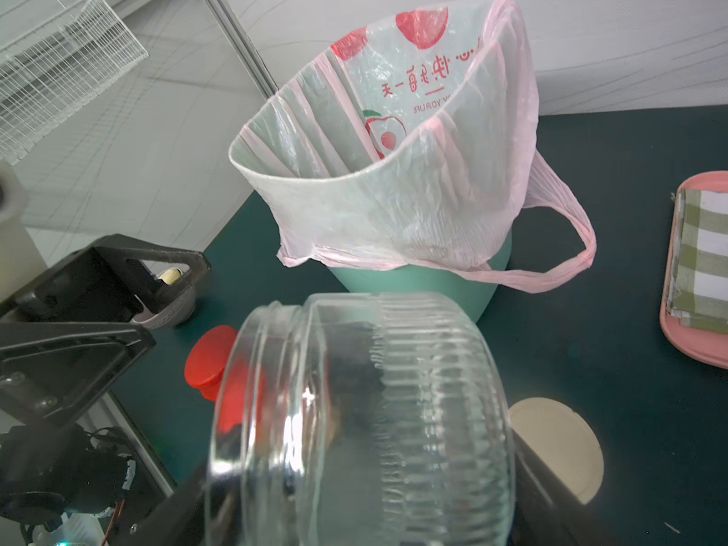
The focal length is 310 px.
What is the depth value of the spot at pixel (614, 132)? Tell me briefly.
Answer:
That's 0.453 m.
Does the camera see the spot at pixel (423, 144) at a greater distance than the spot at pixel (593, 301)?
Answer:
No.
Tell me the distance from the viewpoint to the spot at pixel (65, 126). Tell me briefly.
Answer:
The spot at pixel (65, 126) sits about 0.563 m away.
